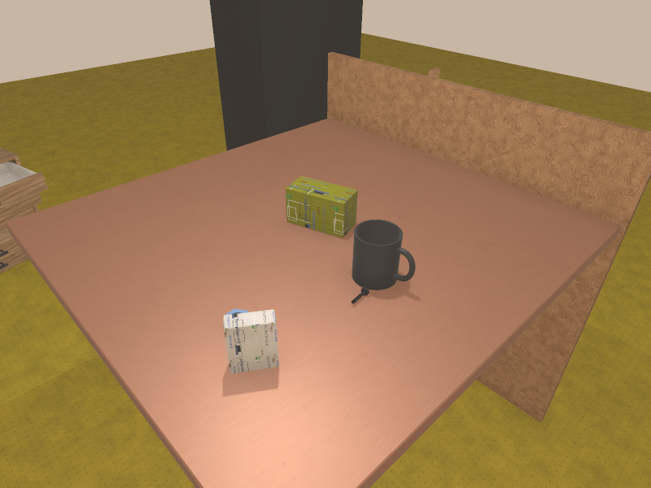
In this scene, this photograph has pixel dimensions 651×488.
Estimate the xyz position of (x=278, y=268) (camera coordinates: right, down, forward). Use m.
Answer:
(-0.086, 0.045, 0.863)

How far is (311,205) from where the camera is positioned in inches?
37.12

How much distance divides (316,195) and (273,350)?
371 millimetres

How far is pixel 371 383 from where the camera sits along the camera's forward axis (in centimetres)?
65.1

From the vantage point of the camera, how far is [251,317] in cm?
63.1

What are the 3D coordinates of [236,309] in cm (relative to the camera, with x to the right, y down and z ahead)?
(-14.0, 10.3, 74.2)

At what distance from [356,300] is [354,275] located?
62 millimetres

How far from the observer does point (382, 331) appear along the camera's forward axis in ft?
2.410

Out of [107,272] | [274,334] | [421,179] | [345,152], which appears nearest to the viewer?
[274,334]

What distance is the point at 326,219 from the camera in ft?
3.090

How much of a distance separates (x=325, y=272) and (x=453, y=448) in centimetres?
77.1

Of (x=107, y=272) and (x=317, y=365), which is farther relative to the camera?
(x=107, y=272)

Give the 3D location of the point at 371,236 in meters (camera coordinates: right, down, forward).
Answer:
(0.083, -0.014, 0.847)

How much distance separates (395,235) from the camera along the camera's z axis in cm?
82.4

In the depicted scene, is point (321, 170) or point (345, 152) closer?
point (321, 170)

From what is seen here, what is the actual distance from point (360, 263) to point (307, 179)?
26.8cm

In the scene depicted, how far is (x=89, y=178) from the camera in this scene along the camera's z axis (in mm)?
2629

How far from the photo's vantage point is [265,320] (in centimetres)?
62.7

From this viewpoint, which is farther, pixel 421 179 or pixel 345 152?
pixel 345 152

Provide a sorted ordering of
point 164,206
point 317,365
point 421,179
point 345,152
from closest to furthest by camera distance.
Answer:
point 317,365
point 164,206
point 421,179
point 345,152

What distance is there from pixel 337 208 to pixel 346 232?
2.48 inches

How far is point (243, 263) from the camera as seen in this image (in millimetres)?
876

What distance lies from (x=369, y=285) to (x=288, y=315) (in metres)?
0.152
